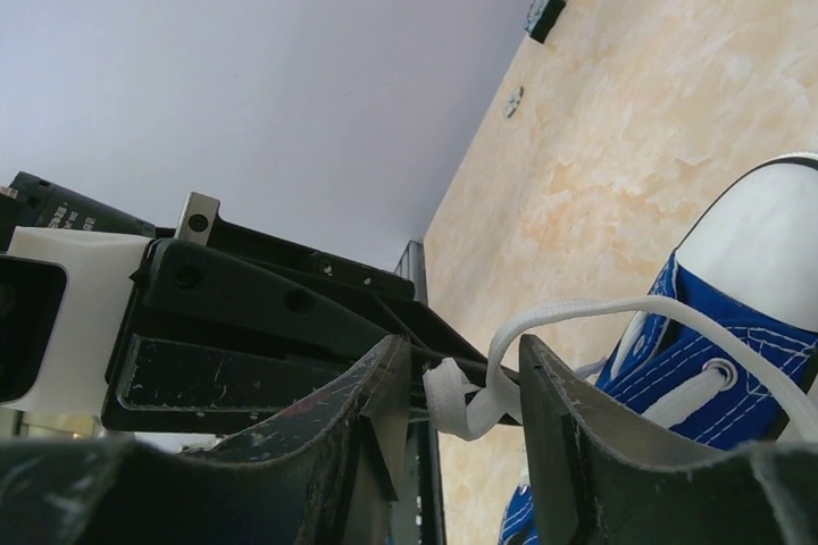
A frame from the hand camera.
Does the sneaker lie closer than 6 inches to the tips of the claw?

Yes.

